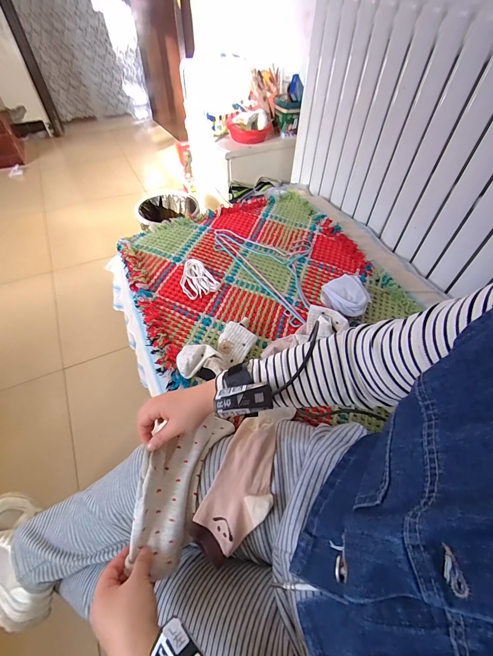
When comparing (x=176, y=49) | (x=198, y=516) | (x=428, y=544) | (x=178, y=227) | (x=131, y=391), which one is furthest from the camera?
(x=176, y=49)

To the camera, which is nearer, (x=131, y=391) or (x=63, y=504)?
(x=63, y=504)

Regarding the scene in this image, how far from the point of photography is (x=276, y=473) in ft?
1.412

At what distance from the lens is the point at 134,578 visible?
1.111 ft

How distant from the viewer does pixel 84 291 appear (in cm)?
125.4

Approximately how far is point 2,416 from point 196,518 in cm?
94.0

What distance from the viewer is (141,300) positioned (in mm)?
706

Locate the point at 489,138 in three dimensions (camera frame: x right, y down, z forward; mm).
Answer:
(560, -436, 679)

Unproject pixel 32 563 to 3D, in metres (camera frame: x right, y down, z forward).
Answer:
(-0.394, 0.433, 0.542)

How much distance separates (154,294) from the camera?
73.5cm

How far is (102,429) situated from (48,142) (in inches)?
91.13

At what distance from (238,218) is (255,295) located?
0.342 m

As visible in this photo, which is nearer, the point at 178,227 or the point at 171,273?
the point at 171,273

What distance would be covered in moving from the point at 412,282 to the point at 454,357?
0.682 meters

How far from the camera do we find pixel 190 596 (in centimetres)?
38.6

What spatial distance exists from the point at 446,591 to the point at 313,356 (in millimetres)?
238

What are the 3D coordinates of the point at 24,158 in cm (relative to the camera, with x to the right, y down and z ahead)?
(-160.9, -122.8, 213.1)

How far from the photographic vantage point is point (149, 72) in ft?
6.993

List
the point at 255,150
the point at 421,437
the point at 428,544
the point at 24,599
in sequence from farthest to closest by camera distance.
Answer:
the point at 255,150 → the point at 24,599 → the point at 421,437 → the point at 428,544

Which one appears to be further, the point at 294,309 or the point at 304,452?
the point at 294,309

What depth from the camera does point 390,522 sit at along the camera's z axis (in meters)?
0.196

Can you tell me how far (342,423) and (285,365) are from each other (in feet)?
0.498

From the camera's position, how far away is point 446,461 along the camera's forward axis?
8.00 inches
